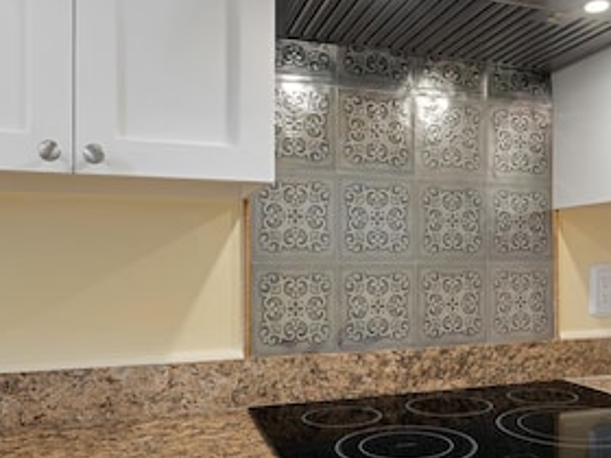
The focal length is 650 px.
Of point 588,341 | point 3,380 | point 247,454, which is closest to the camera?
point 247,454

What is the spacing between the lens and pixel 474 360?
5.19 feet

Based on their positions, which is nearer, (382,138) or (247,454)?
(247,454)

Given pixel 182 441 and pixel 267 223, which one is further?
pixel 267 223

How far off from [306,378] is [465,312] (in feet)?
1.42

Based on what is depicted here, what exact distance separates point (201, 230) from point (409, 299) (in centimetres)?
51

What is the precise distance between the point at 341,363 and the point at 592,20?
94 centimetres

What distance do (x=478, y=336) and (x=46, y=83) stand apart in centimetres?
110

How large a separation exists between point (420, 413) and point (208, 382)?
1.50 feet

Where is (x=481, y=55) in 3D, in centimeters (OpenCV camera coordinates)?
(44, -43, 158)

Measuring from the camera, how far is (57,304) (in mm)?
1409

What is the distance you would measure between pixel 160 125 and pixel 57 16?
222 millimetres

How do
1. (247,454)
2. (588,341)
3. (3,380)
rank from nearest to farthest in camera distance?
1. (247,454)
2. (3,380)
3. (588,341)

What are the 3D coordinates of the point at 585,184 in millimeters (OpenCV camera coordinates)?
(700, -112, 1541)

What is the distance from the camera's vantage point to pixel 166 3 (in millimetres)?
1156

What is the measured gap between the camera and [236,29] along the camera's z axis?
117cm

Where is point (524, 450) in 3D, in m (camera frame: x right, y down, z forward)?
(0.38, 0.38, 1.08)

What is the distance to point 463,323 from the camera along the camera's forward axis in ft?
5.24

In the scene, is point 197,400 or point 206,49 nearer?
point 206,49

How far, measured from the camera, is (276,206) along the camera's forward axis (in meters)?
1.50

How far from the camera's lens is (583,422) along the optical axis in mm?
1234

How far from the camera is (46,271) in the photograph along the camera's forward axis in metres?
1.41

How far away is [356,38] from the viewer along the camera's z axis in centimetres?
149
